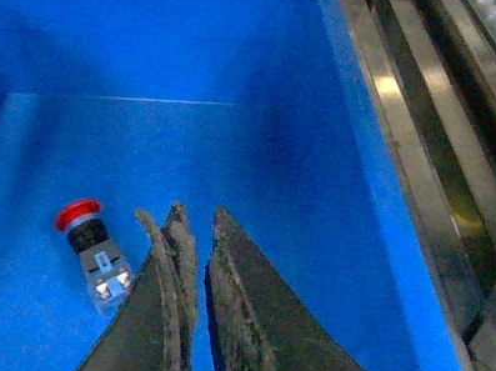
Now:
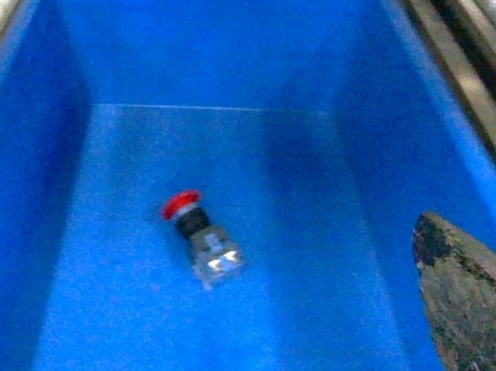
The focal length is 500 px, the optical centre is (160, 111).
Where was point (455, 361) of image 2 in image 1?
on the gripper
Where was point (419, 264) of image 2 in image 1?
on the gripper
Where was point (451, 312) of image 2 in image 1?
on the gripper
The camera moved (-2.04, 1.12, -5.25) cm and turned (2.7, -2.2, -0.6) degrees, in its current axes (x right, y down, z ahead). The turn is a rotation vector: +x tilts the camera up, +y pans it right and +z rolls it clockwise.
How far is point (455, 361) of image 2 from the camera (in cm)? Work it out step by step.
Same point in image 1: it moves with the camera, so can't triangulate
Depth ≈ 8.6 cm
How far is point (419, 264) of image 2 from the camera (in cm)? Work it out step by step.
Same point in image 1: it moves with the camera, so can't triangulate
Depth ≈ 9.7 cm
